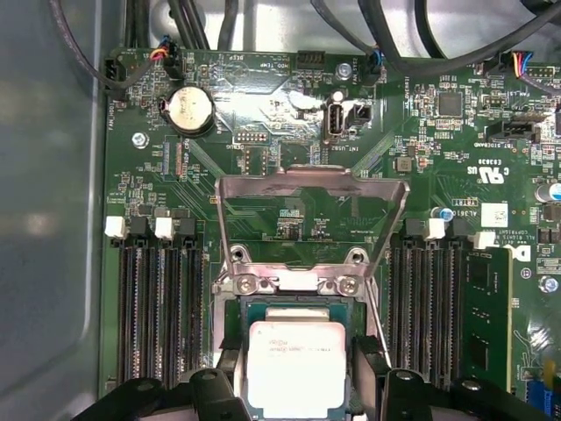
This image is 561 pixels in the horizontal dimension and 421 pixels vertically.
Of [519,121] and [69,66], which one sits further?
[519,121]

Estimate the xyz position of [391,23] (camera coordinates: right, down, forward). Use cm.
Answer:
(5.8, -10.0, 18.0)

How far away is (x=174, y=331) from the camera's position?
0.523ft

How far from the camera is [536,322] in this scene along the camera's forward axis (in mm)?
166

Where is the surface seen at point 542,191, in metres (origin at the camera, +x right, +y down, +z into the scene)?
(0.125, -0.011, 0.164)

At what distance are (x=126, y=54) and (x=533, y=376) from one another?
247 millimetres

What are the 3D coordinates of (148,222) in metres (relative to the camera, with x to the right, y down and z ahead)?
(-0.056, 0.003, 0.147)

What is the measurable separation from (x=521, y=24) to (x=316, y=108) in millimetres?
123

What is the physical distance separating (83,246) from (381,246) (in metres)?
0.135

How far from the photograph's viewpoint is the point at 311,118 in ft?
0.541

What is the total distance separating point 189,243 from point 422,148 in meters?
0.119

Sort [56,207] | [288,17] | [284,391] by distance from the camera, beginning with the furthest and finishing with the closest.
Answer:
[288,17]
[284,391]
[56,207]

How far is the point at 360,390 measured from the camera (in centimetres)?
13.4

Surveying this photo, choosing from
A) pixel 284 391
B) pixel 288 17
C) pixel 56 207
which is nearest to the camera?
pixel 56 207

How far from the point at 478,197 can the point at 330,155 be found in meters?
0.074

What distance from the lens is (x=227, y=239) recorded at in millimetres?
157

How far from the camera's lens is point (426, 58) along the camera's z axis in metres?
0.167

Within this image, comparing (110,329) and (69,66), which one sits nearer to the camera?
(69,66)

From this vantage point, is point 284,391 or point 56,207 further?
point 284,391

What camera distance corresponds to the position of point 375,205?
6.51 inches

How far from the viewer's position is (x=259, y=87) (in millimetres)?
164

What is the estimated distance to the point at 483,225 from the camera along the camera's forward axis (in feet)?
0.545

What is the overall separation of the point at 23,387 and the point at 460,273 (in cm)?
17.8
